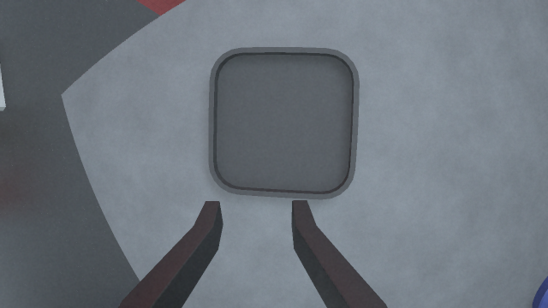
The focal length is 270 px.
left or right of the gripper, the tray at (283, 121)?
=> right
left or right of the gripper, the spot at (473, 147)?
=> right
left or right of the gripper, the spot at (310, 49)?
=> right
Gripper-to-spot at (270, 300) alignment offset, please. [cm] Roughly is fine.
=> right 1cm, down 19cm
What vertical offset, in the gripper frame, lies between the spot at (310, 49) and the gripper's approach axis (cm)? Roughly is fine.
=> up 6cm
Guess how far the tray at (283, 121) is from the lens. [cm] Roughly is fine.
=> 25cm
